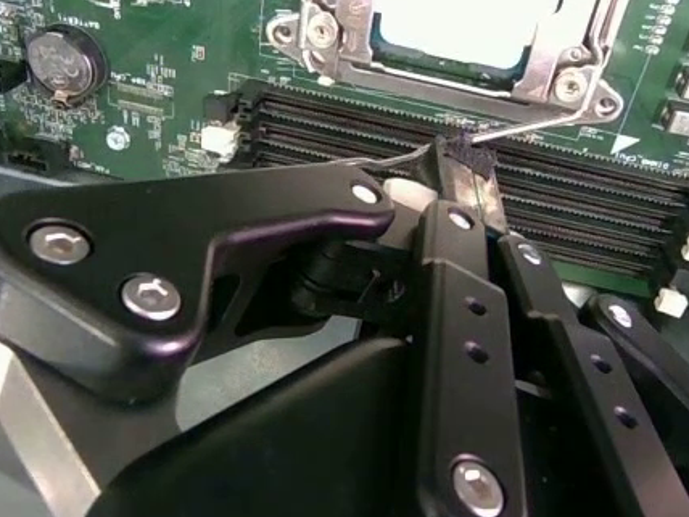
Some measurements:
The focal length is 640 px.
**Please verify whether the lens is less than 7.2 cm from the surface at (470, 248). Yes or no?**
No

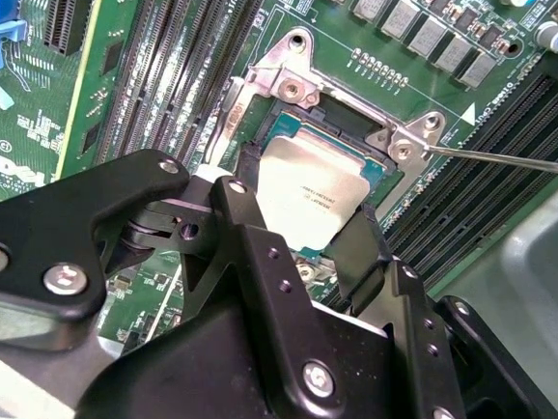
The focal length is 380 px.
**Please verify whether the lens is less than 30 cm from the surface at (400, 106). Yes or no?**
Yes

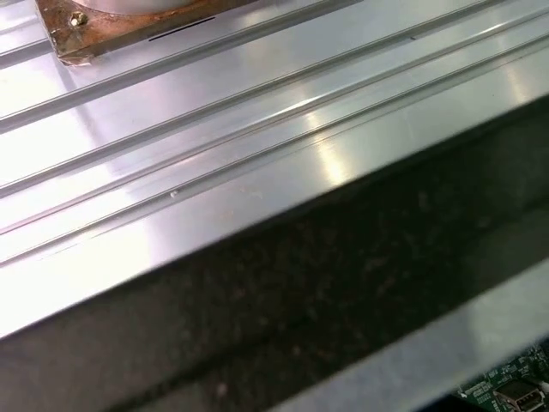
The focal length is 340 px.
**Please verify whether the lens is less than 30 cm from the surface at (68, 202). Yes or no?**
Yes

